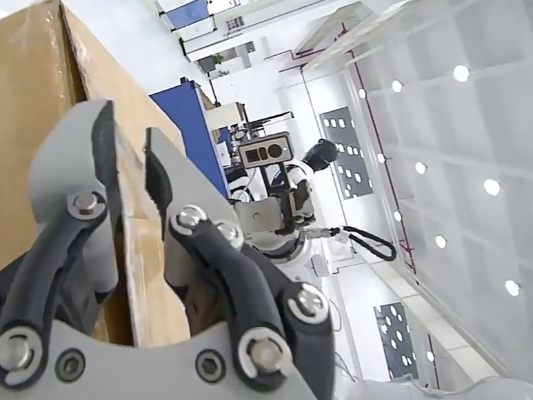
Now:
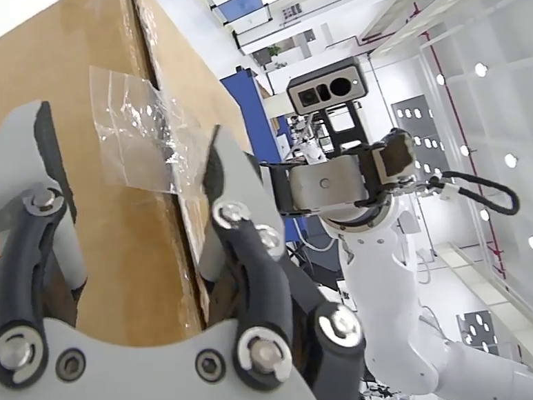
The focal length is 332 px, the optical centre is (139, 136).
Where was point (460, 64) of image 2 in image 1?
[379, 80]
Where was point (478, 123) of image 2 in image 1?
[393, 133]
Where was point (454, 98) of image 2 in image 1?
[373, 111]
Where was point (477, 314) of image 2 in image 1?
[391, 306]
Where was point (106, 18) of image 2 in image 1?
[30, 57]
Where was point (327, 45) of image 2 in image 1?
[266, 57]
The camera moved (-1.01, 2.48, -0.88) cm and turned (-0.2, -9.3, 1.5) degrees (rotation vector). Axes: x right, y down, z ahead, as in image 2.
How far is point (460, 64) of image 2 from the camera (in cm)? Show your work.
Match in image 1: (379, 80)
Lens distortion: too large to triangulate
Depth ≈ 557.9 cm
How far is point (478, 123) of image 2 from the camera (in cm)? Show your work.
Match in image 1: (393, 133)
Lens distortion: too large to triangulate
Depth ≈ 555.0 cm
